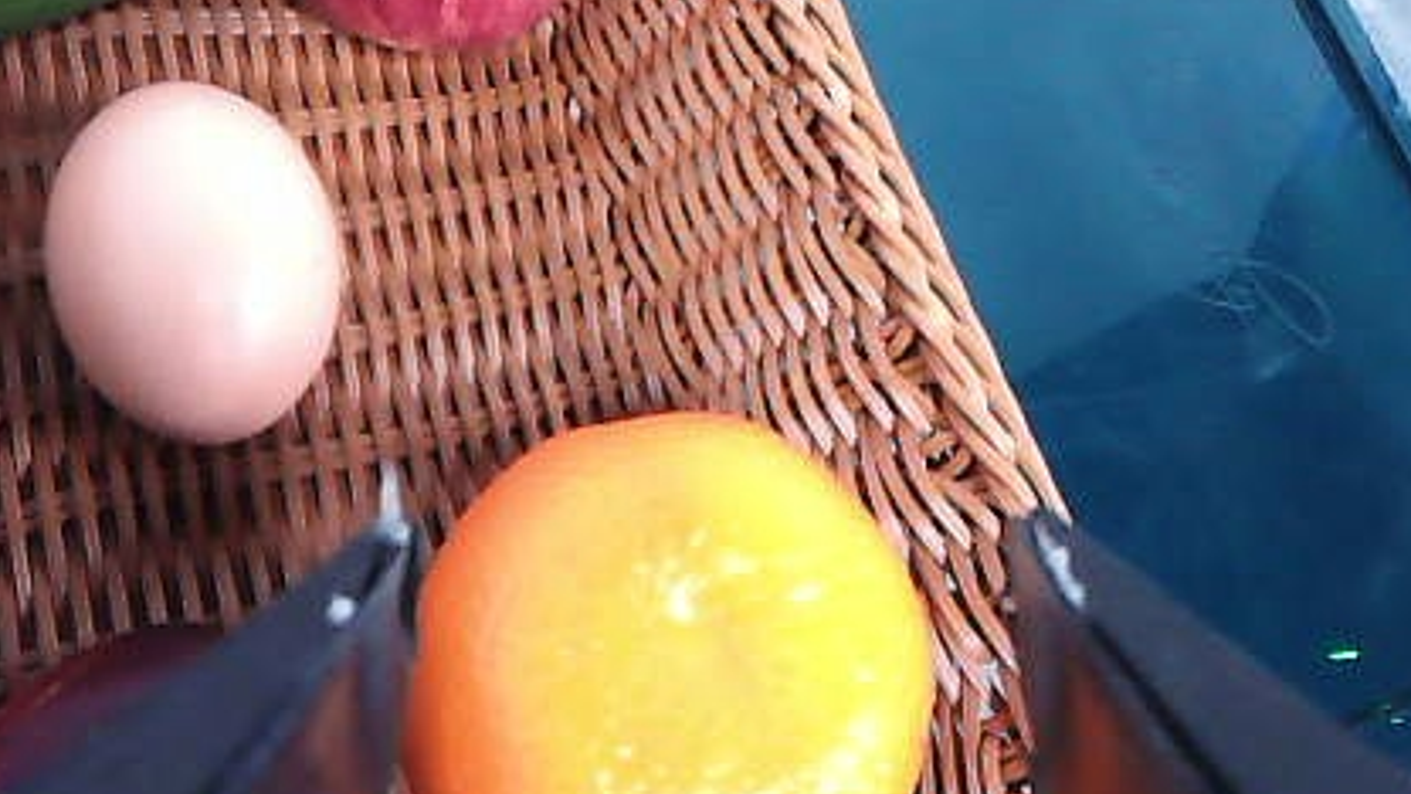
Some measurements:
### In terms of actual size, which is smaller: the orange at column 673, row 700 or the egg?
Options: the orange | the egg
the egg

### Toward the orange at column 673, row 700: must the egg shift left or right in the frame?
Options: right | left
right

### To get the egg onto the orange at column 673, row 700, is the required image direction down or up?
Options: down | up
down

